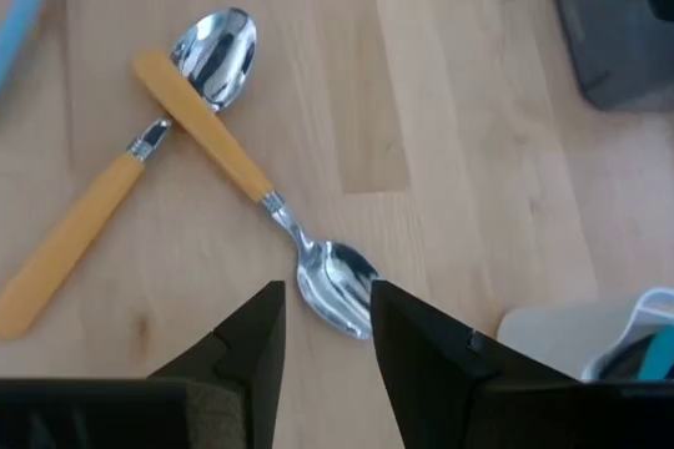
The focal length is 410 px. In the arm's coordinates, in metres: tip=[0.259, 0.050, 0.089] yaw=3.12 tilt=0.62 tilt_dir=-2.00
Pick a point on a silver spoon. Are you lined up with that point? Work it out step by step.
Silver spoon: at (212, 55)
Where the gripper would land if lowered vertically: (255, 301)
Offset right in the picture: about -0.029 m
Offset up in the picture: about 0.122 m
Picture right, in the arm's axes = (cos(yaw), sin(yaw)) = (cos(3.12), sin(3.12)) = (-1.000, 0.022)
Picture up, in the arm's axes = (-sin(yaw), cos(yaw)) = (-0.022, -1.000)
Move = offset right * picture right + offset up * picture up = -0.029 * (-1.000, 0.022) + 0.122 * (-0.022, -1.000) = (0.026, -0.123) m
Target = tip + move = (0.259, 0.050) + (0.026, -0.123) = (0.285, -0.073) m
Length of the move = sqrt(0.026^2 + (-0.123)^2) = 0.126 m
Lined up (within 0.02 m)? 0.126 >= 0.02, so no
